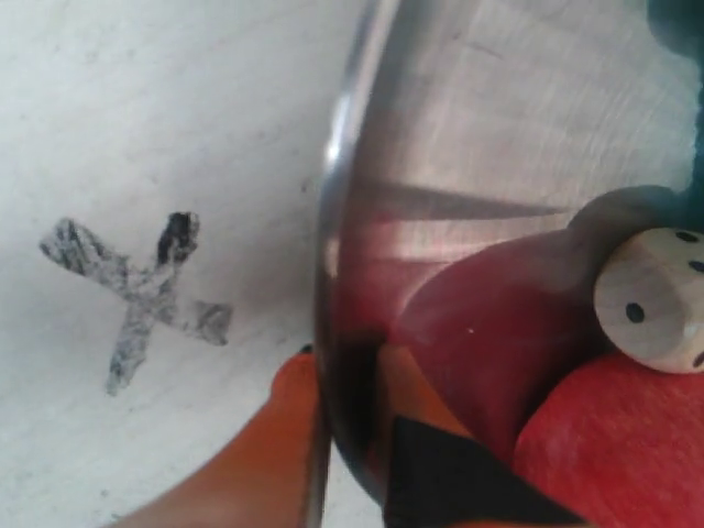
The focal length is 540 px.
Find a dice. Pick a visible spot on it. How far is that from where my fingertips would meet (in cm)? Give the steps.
Where the fingertips would meet: at (357, 384), depth ≈ 12.0 cm
Dice: at (649, 292), depth ≈ 14.1 cm
Ahead = object depth − fingertip depth = 14.1 − 12.0 = 2.1 cm
Right of the fingertips ≈ 7.5 cm
Down from the fingertips ≈ -1.9 cm
Straight-line distance = √(ahead² + right² + down²) = √(2.1² + 7.5² + (-1.9)²) = 8.0 cm
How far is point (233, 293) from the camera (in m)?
0.119
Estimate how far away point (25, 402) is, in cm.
10.8
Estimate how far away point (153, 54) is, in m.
0.098
